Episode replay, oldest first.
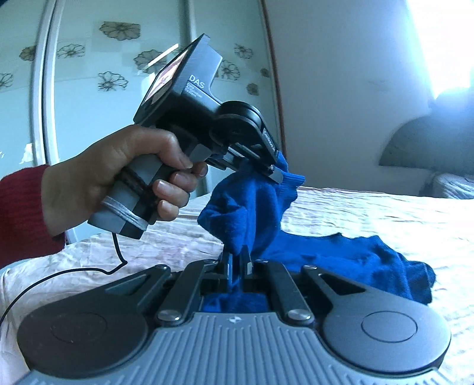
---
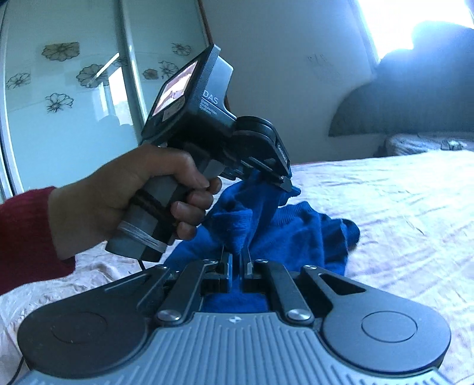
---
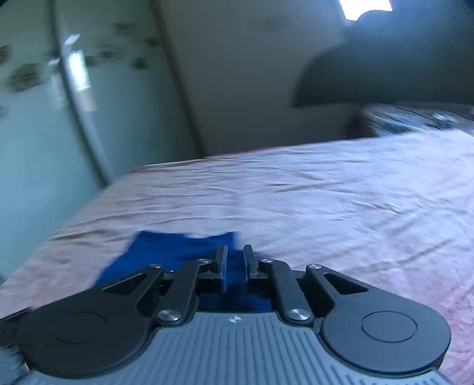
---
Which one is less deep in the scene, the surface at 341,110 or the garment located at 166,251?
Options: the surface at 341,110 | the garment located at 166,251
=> the garment located at 166,251
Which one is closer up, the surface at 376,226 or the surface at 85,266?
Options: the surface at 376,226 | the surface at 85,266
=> the surface at 376,226
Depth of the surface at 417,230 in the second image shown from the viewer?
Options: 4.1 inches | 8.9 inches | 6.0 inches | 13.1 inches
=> 8.9 inches
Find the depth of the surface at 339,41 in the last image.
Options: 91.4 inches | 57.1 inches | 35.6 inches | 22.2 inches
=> 35.6 inches
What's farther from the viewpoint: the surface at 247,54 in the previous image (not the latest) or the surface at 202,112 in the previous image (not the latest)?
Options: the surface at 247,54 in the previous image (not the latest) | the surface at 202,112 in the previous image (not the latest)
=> the surface at 247,54 in the previous image (not the latest)
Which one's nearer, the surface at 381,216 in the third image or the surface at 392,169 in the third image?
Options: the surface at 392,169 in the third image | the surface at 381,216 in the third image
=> the surface at 381,216 in the third image
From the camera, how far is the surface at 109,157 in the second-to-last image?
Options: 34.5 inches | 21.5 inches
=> 34.5 inches
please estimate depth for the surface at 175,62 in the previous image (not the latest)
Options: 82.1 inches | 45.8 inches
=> 45.8 inches
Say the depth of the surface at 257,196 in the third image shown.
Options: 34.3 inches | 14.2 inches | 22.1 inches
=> 14.2 inches
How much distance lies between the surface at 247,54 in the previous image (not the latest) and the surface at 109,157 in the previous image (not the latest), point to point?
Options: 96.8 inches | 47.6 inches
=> 47.6 inches
